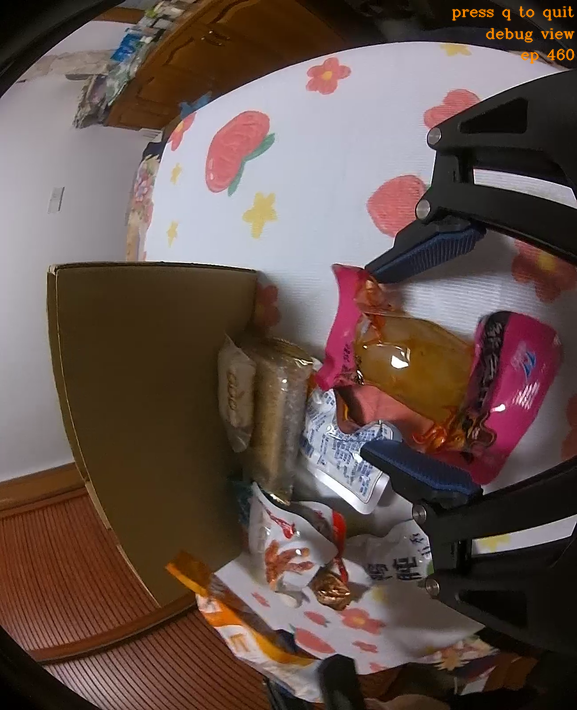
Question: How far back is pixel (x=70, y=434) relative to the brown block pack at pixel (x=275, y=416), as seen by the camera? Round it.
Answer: 12 cm.

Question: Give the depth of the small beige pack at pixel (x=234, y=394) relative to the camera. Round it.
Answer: 15 cm.

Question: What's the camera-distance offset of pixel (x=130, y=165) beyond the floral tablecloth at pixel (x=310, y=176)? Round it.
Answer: 119 cm.

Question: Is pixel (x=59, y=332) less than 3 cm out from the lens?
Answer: No.

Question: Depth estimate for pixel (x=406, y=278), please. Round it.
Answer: 11 cm.

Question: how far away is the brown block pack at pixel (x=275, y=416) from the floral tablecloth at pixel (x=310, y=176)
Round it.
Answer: 14 cm.

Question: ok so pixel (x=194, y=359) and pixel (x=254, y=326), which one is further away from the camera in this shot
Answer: Pixel (x=254, y=326).

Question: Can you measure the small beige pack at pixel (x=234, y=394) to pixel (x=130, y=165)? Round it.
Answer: 219 cm.

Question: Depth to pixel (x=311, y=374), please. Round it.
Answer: 14 cm.

